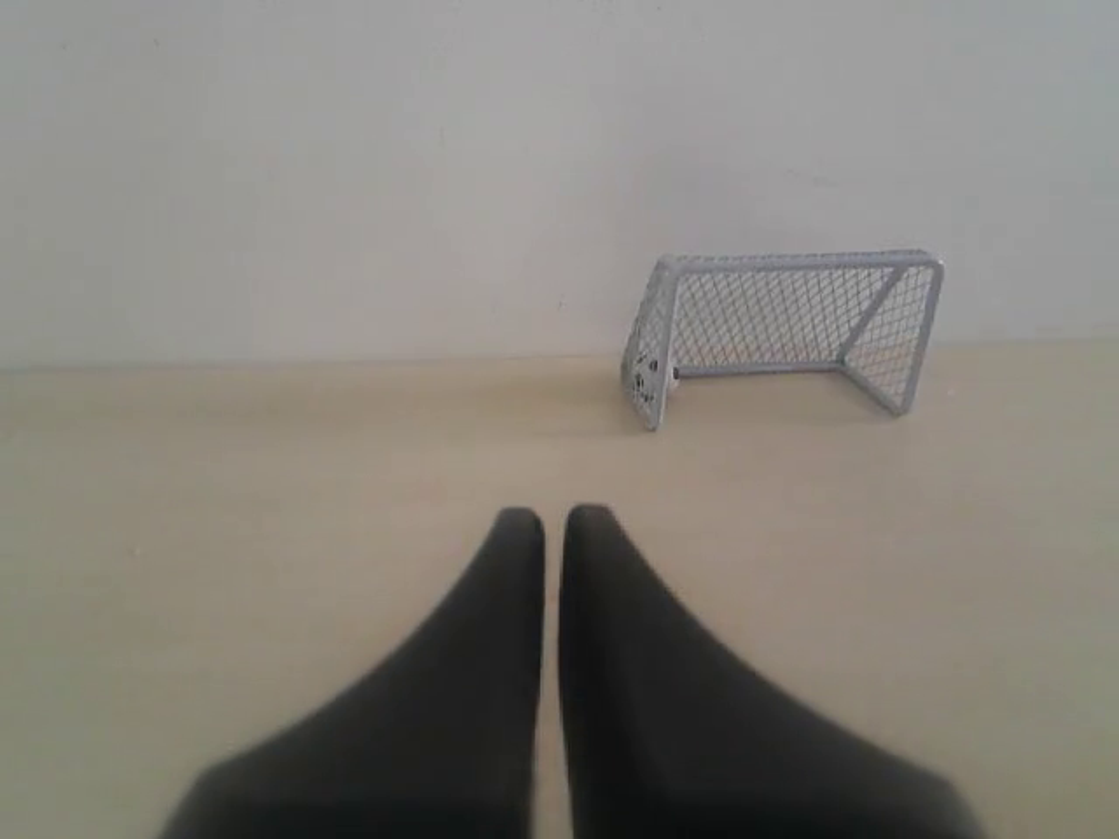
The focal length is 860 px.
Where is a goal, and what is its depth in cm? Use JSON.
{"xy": [787, 327], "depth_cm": 69.6}
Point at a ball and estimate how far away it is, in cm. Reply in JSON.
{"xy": [649, 374], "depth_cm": 61.2}
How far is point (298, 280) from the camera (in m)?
0.65
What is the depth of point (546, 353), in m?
0.71
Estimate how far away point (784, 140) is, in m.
0.65
